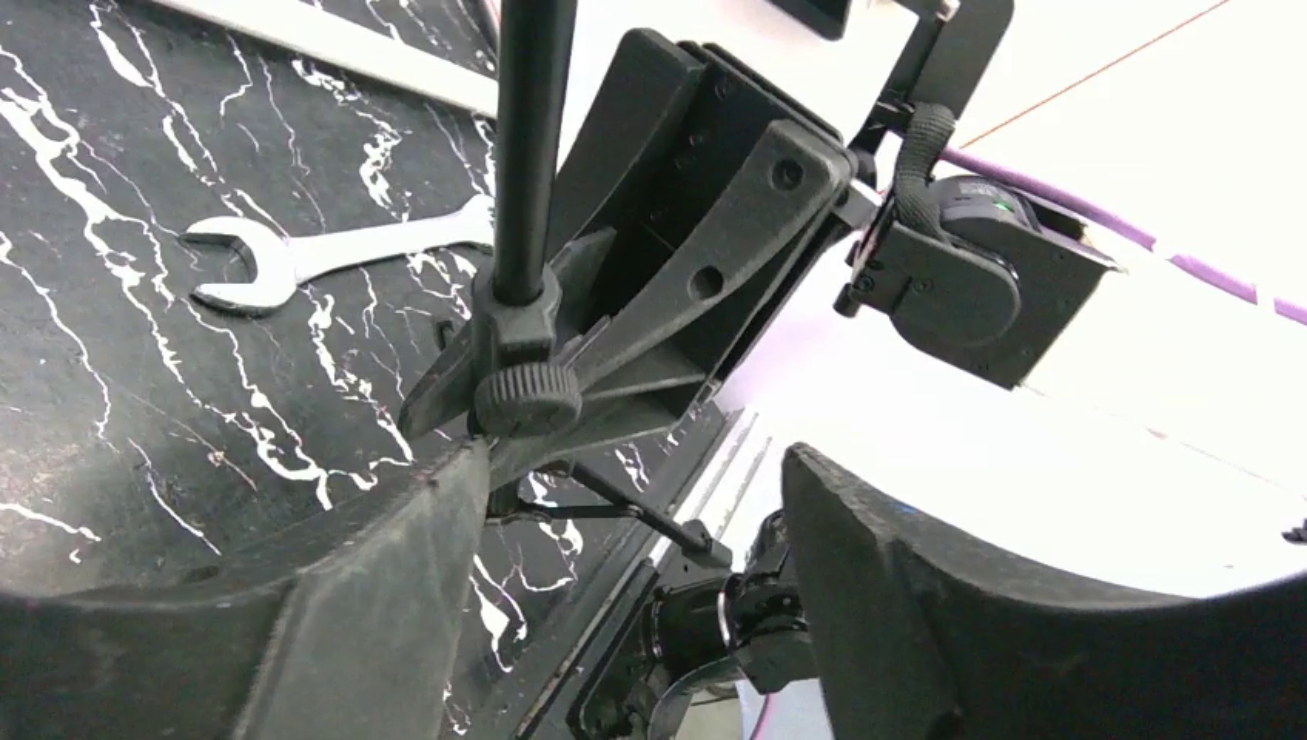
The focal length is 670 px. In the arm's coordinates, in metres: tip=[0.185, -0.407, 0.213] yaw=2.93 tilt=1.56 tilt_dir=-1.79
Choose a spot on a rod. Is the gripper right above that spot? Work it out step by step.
Rod: at (515, 278)
Spot straight below the gripper: (231, 632)
Gap right in the image ≈ -0.042 m (measured in the arm's xy plane; from this camera angle, the point appears right of the landing spot)
Gap up in the image ≈ 0.020 m
Image right, in the arm's axes = (cos(yaw), sin(yaw)) = (cos(2.93), sin(2.93)) = (-0.978, 0.210)
Image up, in the arm's axes = (-sin(yaw), cos(yaw)) = (-0.210, -0.978)
Move = gap right × image right + gap up × image up = -0.042 × (-0.978, 0.210) + 0.020 × (-0.210, -0.978) = (0.037, -0.028) m
New position = tip + move = (0.185, -0.407) + (0.037, -0.028) = (0.222, -0.435) m
Length of the move = √(0.037² + (-0.028)²) = 0.046 m
Lined up (within 0.02 m)? 0.046 ≥ 0.02, so no
